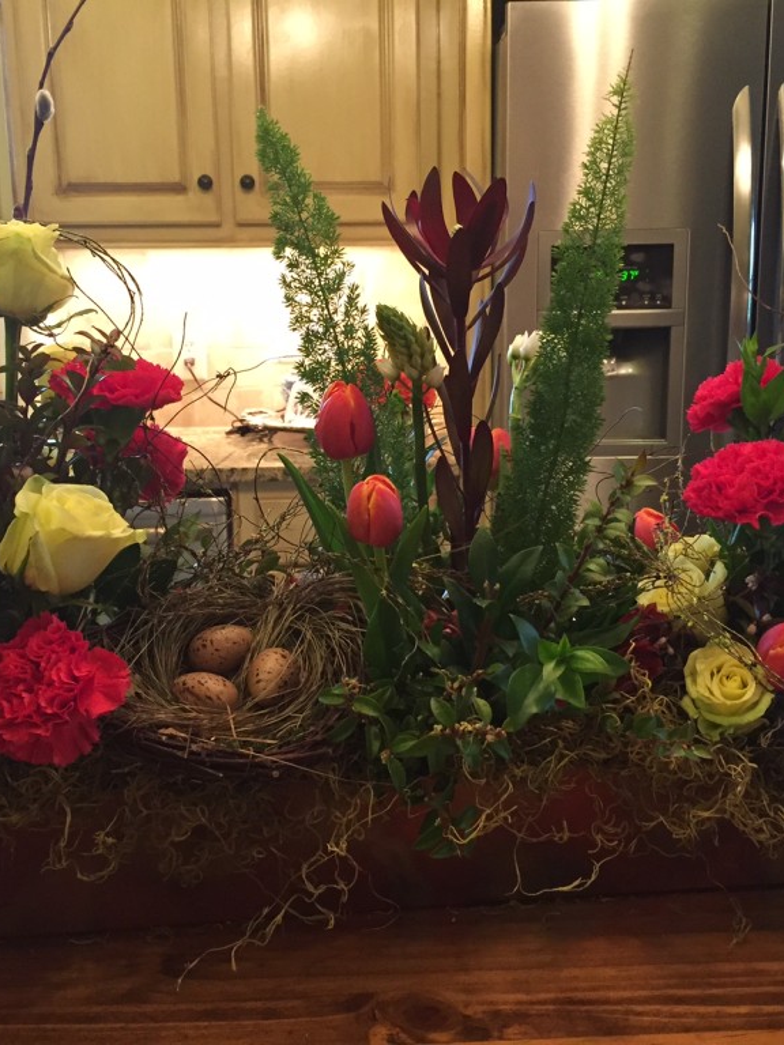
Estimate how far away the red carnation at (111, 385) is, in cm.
63.0
